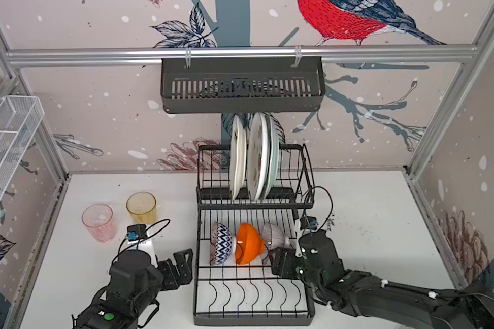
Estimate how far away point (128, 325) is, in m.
0.608
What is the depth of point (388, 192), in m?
1.190
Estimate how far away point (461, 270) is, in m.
1.038
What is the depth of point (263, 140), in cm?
75.4
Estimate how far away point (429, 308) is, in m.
0.507
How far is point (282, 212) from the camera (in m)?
1.104
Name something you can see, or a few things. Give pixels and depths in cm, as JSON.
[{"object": "cream white plate", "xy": [238, 141], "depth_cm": 76.1}, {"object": "pink plastic cup", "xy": [100, 224], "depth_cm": 100.2}, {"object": "mint green plate", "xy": [267, 135], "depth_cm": 76.7}]
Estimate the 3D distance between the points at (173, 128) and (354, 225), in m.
0.617
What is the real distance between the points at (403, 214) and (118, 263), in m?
0.885
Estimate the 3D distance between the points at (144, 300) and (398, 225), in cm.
80.0
